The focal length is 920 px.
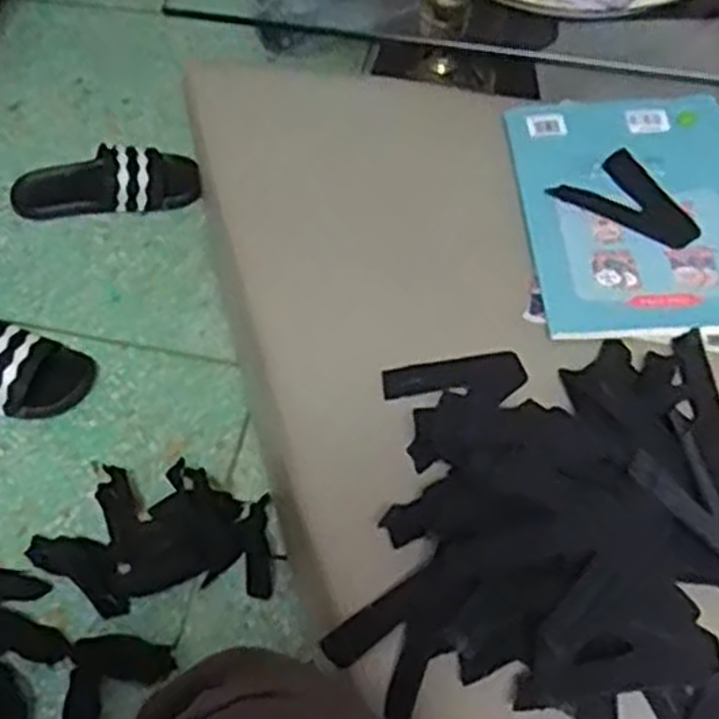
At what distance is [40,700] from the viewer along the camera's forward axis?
34.51 inches

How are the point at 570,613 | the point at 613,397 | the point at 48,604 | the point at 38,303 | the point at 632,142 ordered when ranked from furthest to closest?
the point at 38,303, the point at 48,604, the point at 632,142, the point at 613,397, the point at 570,613

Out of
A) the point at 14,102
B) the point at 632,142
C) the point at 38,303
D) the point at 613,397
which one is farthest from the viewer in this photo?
the point at 14,102

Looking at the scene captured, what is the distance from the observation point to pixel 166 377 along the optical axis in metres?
1.096

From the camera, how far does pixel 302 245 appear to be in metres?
0.847

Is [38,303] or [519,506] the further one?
[38,303]

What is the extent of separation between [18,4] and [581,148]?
40.34 inches

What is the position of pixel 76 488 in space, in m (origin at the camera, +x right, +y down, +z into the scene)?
(-0.317, 0.144, 0.999)

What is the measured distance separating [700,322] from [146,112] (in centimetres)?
88.6

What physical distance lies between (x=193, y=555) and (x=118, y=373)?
0.881 ft

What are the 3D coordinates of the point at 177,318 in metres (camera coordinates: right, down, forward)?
(-0.229, -0.051, 1.141)

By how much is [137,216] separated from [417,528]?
77.2 cm

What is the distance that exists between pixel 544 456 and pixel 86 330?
0.708 metres

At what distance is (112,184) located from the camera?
3.924 ft

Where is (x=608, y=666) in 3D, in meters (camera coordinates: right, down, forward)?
(0.144, 0.179, 0.535)

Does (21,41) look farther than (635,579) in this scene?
Yes

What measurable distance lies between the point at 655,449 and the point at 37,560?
65.8cm

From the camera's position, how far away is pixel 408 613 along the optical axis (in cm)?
56.7

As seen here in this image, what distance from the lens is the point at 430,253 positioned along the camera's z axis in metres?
0.916

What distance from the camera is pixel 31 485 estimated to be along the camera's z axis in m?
1.004

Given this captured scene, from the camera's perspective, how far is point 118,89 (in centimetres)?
134.6

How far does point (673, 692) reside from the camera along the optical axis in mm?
549

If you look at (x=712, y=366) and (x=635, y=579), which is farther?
(x=712, y=366)
